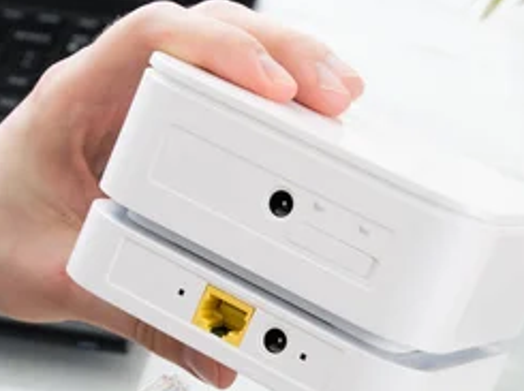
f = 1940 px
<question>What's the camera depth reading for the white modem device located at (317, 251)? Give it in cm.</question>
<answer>about 53.0 centimeters</answer>
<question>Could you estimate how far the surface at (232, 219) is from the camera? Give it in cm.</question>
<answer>about 53.8 centimeters</answer>
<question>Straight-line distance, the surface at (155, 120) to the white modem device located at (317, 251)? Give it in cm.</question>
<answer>about 5.9 centimeters</answer>
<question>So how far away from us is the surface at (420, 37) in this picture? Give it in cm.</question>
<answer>about 84.1 centimeters</answer>
